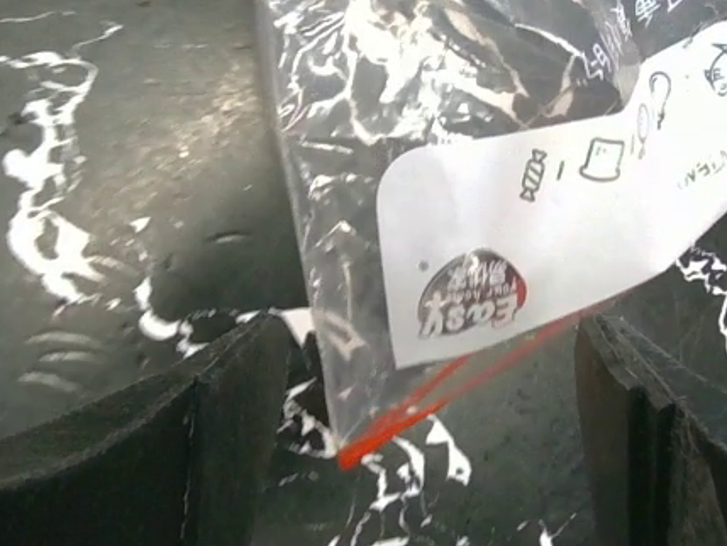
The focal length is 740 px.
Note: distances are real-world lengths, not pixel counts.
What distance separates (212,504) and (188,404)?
0.014 m

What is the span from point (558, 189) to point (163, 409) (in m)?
0.102

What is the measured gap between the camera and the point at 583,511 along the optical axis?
23.8cm

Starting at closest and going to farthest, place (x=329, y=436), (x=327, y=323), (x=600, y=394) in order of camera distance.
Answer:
(x=600, y=394), (x=327, y=323), (x=329, y=436)

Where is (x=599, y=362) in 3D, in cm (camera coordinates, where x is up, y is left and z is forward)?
(-1.4, -3.7, 11.3)

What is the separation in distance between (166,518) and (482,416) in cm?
15.7

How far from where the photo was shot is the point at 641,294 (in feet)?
0.778

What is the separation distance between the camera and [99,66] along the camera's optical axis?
206 mm

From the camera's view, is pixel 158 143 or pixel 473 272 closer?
pixel 473 272

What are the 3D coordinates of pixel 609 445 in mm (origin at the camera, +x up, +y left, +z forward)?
(-25, -36, 105)

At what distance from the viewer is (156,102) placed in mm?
209

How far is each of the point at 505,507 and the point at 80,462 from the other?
17.8 centimetres

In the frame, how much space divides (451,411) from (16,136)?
0.143m

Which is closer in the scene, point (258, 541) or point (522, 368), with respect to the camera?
point (258, 541)

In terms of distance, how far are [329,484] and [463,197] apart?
10.3 cm

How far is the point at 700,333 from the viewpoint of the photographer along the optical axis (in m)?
0.242

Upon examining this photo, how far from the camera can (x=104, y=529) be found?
7.3cm

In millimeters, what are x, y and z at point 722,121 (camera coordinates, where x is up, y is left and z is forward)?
(38, -89, 170)

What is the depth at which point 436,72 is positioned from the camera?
0.182 m

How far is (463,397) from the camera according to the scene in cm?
22.9

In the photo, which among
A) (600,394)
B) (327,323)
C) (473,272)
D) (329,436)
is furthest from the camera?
(329,436)

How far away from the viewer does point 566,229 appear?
0.546ft

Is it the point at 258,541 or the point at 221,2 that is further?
the point at 221,2
